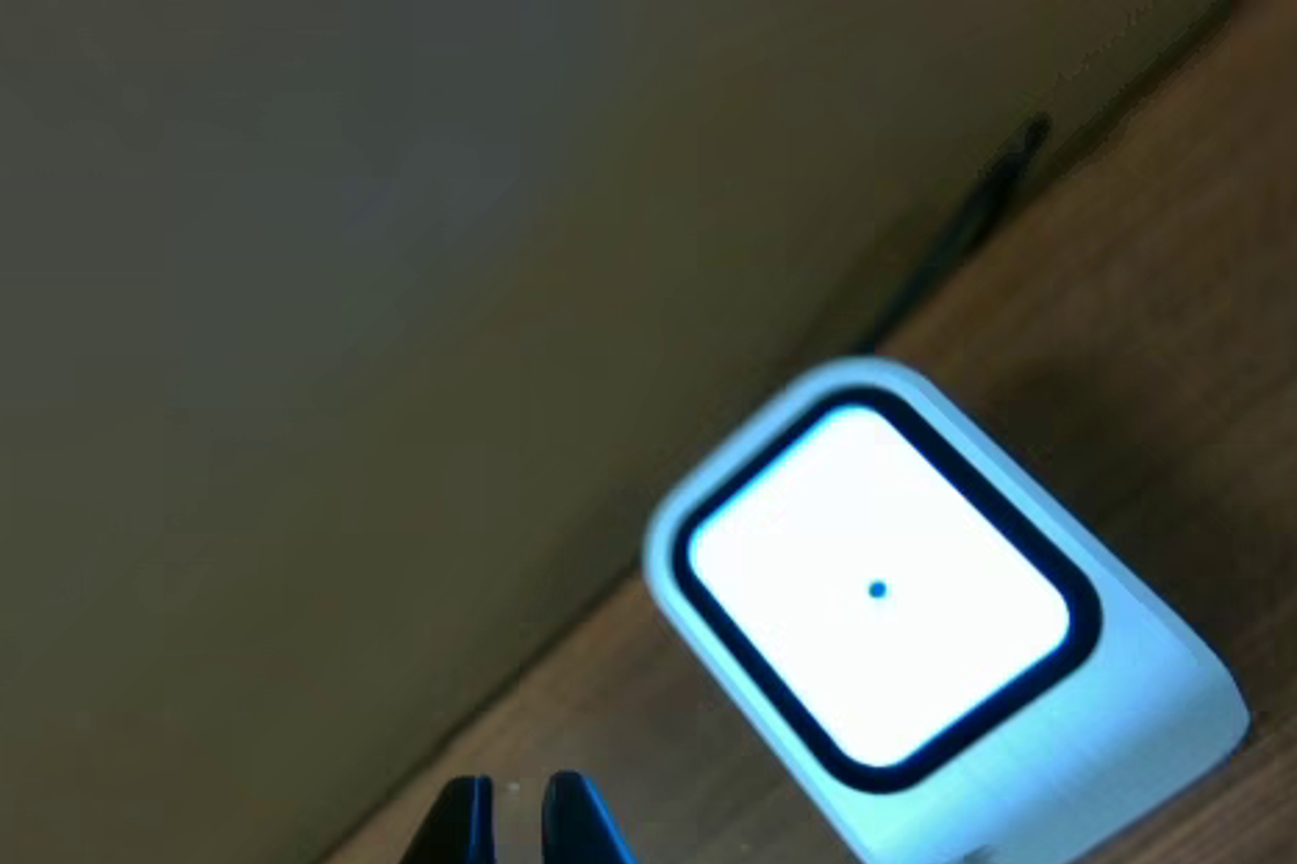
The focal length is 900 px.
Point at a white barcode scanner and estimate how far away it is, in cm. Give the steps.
Position in the image: (978, 690)
Opposite edges: (745, 423), (1107, 837)
Size in pixels = sqrt((1107 - 745)**2 + (837 - 423)**2) = 550 px
Real size ~ 13.8 cm
Depth = focal length * real size / size in pixels = 900 * 13.8 / 550 = 22.6 cm
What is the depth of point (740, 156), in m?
0.26
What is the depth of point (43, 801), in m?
0.31
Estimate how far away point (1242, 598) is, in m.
0.24
